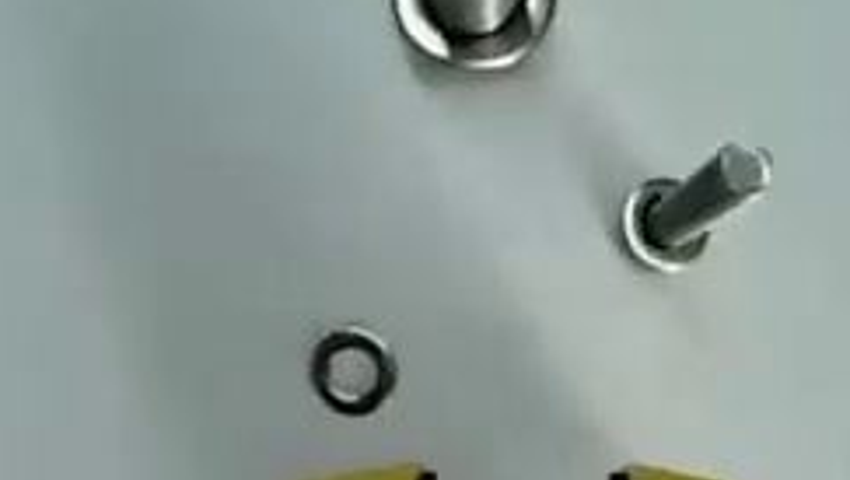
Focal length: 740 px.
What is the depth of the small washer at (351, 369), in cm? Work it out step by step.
Real size: about 1.9 cm
Endpoints: (321, 339), (383, 401)
Apparent size = sqrt((383 - 321)^2 + (401 - 339)^2) = 88 px
Distance from the camera = focal length * real size / apparent size = 740 * 1.9 / 88 = 16.0 cm
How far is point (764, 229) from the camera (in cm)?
16.5
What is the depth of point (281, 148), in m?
0.169
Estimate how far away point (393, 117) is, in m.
0.171
